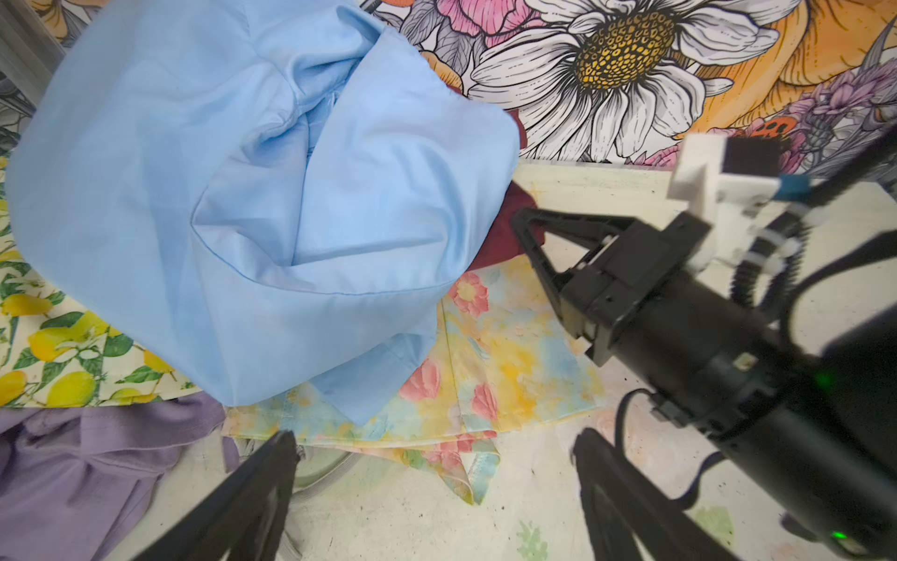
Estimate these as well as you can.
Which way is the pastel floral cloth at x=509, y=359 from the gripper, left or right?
right
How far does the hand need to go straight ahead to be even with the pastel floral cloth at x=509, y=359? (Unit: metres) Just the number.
0.165
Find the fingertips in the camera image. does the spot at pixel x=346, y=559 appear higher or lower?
lower
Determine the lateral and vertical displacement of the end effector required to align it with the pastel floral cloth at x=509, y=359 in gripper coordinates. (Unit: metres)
right: 0.070, down: 0.112
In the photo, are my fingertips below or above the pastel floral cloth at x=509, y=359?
below
